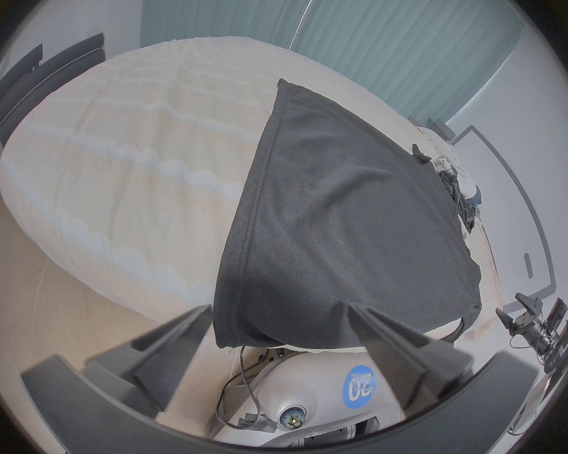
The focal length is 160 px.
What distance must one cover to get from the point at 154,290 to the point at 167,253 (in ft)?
0.08

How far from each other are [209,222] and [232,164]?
59mm

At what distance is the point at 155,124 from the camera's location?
11.6cm

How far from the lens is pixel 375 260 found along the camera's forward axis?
13.8cm

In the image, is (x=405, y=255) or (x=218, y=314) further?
(x=405, y=255)

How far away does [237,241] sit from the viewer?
4.00 inches

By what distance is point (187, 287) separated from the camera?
86mm

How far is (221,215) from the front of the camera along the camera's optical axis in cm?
10.7

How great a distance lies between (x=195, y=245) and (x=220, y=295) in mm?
35

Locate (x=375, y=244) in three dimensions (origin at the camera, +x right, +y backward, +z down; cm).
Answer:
(9.0, -14.6, 1.7)

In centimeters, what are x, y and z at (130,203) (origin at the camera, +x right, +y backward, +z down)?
(-10.6, -8.4, -1.7)

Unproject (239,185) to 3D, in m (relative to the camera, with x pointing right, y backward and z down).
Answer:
(-0.036, -0.123, -0.033)

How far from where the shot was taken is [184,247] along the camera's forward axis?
9.0cm

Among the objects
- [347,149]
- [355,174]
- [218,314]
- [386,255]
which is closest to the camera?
[218,314]

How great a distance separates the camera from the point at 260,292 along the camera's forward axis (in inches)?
3.77

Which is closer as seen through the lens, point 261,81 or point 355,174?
point 355,174

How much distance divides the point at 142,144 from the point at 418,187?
0.44m

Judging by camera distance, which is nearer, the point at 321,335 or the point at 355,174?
the point at 321,335

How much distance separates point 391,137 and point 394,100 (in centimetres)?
145.3

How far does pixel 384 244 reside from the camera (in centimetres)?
15.2

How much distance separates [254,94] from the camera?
20.8 centimetres

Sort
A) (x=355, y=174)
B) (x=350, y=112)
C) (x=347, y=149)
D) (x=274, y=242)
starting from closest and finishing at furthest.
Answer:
1. (x=274, y=242)
2. (x=355, y=174)
3. (x=347, y=149)
4. (x=350, y=112)

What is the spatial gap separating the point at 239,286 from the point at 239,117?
18.3cm
